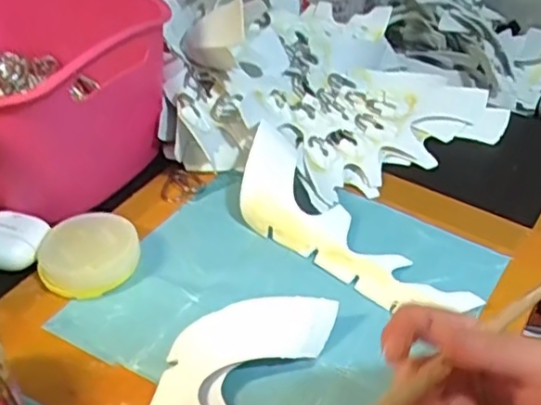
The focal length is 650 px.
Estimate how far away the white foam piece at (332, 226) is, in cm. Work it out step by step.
Opposite edges: (257, 127), (477, 308)
Physical size ≈ 22.5 cm
Size in pixels = √((477 - 257)² + (308 - 127)²) = 285 px
Distance = focal length · physical size / size in pixels = 650 · 22.5 / 285 = 51.3 cm
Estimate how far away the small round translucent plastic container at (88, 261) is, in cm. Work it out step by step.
Opposite edges: (36, 255), (140, 255)
Physical size ≈ 7.5 cm
Size in pixels = 140 - 36 = 104 px
Distance = focal length · physical size / size in pixels = 650 · 7.5 / 104 = 46.9 cm
